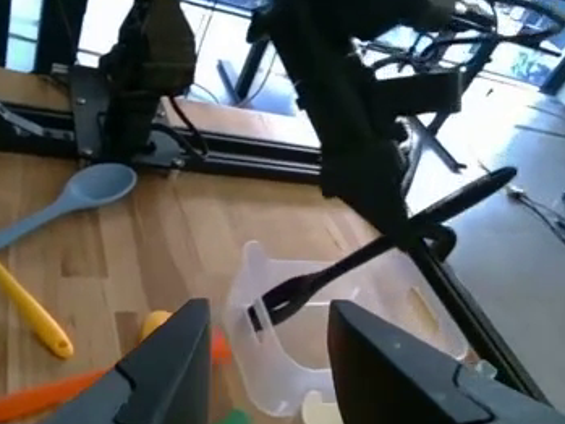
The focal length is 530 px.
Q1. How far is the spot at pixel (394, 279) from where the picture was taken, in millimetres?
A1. 665 mm

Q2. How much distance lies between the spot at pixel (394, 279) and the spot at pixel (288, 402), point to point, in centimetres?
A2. 27.7 cm

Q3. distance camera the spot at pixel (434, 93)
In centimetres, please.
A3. 39.6 cm

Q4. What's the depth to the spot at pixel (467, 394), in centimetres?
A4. 6.8 cm

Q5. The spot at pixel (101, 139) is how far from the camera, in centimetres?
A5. 59.9 cm

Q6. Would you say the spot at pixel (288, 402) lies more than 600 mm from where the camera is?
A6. No

